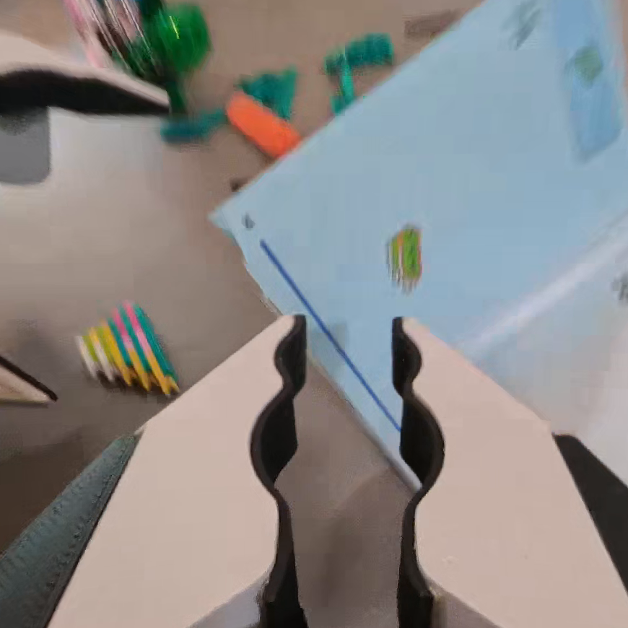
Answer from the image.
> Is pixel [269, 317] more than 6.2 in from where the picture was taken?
Yes
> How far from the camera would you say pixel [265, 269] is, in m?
0.172 m
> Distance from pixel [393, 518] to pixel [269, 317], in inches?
4.2 in
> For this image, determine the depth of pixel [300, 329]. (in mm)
133 mm
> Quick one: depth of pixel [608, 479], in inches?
3.2 in
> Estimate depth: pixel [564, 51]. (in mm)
183 mm
